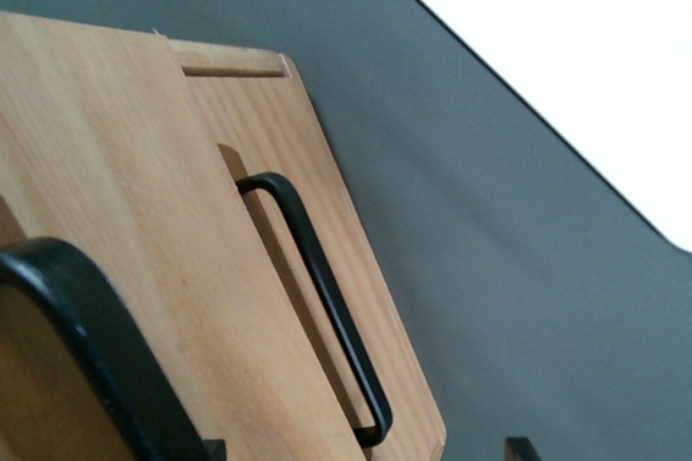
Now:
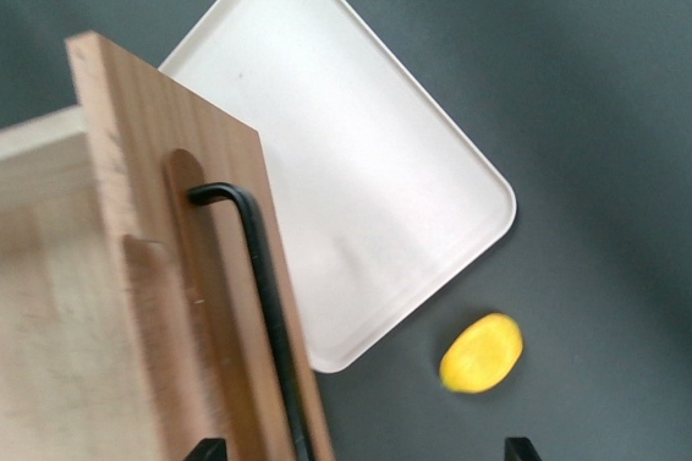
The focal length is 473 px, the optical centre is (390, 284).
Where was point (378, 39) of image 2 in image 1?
out of view
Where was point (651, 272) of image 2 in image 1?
out of view
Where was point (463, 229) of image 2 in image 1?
out of view
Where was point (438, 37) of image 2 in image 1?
out of view
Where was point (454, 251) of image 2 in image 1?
out of view
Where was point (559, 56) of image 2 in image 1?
out of view
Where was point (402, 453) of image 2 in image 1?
out of view
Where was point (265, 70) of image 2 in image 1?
out of view
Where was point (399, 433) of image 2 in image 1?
out of view
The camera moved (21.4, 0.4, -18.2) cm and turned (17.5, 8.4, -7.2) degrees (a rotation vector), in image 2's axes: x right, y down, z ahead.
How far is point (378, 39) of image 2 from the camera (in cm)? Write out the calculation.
Same point in image 1: out of view, so can't triangulate
Depth by eye: about 46.4 cm
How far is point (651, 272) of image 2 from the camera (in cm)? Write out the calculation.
Same point in image 1: out of view, so can't triangulate
Depth by eye: about 42.0 cm
